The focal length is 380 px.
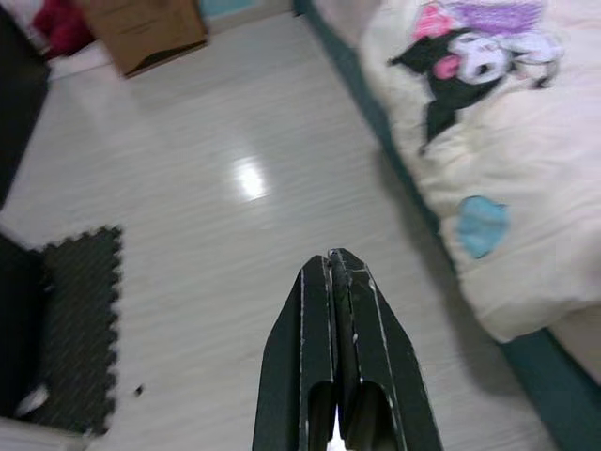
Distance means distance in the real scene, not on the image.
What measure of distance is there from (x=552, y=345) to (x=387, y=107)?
18.84 inches

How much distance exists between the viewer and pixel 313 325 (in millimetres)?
76

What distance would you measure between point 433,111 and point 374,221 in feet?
1.379

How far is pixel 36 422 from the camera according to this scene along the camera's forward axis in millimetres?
831

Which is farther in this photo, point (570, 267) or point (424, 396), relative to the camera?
point (570, 267)

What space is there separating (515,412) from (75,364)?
37.18 inches

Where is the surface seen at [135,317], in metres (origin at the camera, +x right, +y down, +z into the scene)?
(-0.416, 0.223, 0.948)

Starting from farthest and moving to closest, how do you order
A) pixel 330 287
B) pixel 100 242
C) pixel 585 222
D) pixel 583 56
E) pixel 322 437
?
pixel 100 242
pixel 583 56
pixel 585 222
pixel 330 287
pixel 322 437

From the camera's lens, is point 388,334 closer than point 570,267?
Yes

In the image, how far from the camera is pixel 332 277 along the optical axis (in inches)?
3.55

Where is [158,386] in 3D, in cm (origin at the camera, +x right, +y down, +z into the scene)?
(-32.2, 35.2, 84.6)

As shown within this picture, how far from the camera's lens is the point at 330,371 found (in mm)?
68

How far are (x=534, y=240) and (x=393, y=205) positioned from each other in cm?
56.2

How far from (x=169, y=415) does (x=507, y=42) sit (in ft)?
2.961

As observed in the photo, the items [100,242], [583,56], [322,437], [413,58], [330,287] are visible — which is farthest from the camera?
[100,242]

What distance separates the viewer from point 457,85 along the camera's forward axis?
0.571m

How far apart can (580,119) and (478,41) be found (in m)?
0.181

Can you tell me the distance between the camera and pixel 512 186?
1.611ft

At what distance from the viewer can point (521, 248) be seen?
476 millimetres

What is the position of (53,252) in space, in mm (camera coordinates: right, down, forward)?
(-722, 74, 1107)

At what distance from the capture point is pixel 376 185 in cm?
107.2

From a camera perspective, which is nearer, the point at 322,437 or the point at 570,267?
the point at 322,437

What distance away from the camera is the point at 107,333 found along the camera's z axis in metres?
0.928
